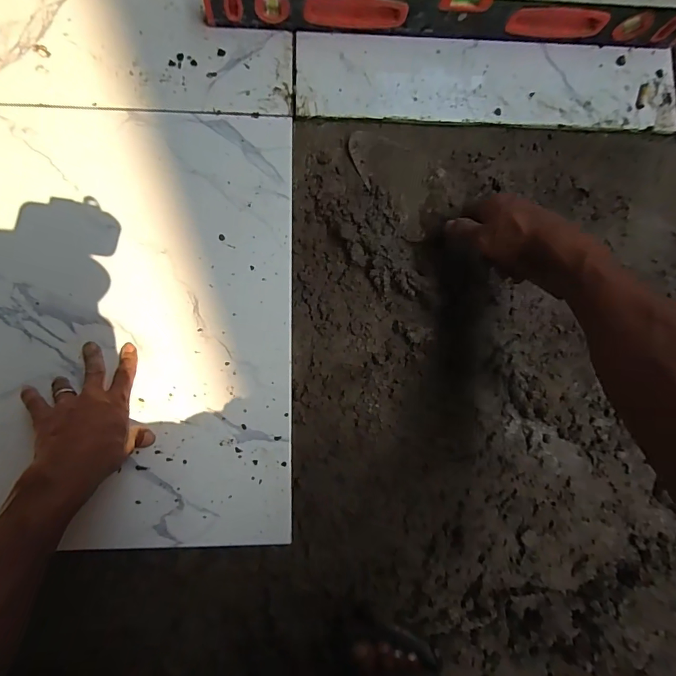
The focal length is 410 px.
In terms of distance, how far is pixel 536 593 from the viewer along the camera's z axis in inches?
18.48

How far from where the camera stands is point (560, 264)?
35.9cm

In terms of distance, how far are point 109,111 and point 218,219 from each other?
180mm

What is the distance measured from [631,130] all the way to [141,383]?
681mm

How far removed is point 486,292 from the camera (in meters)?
0.508

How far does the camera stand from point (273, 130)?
0.493 m

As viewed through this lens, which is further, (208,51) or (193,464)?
(208,51)

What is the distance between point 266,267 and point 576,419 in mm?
408

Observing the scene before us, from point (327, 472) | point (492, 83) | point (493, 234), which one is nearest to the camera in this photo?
point (493, 234)

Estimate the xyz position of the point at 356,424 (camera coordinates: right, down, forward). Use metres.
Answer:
(0.020, 0.101, 0.471)

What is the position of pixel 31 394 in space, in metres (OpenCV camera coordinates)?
(-0.295, 0.055, 0.370)

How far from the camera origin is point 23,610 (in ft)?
0.857

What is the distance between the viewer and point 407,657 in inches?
18.27

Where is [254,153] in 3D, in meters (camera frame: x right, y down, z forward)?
(-0.102, -0.219, 0.484)

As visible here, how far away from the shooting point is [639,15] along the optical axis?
523 mm

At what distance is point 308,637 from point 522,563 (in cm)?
25.6

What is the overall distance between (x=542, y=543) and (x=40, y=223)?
0.676 meters

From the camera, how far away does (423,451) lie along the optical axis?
1.555 ft

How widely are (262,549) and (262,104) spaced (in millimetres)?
517

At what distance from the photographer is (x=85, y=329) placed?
43.2cm

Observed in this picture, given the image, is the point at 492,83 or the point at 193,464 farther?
the point at 492,83

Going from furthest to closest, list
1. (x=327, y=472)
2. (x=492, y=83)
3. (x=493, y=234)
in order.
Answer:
(x=492, y=83) → (x=327, y=472) → (x=493, y=234)

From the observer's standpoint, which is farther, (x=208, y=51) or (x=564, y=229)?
(x=208, y=51)
